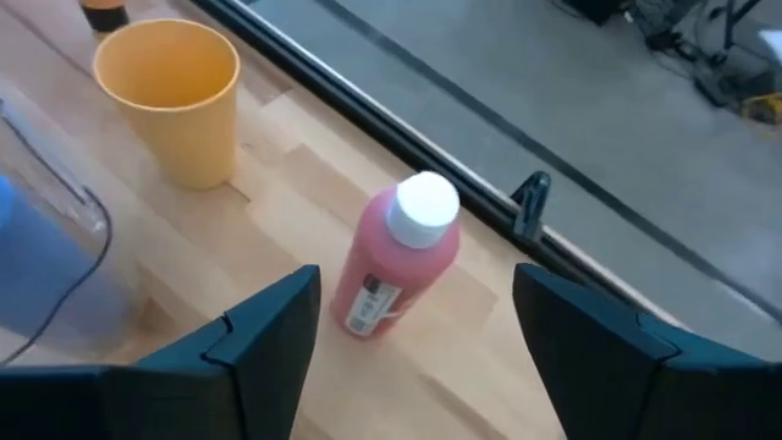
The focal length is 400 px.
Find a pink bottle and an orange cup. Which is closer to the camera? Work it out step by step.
Pink bottle: at (397, 259), depth ≈ 17.7 cm
Orange cup: at (171, 98), depth ≈ 29.2 cm
Compare the depths: 17.7 < 29.2
Answer: pink bottle
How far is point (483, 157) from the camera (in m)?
1.579
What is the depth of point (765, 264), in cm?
163.0
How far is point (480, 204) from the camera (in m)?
0.354
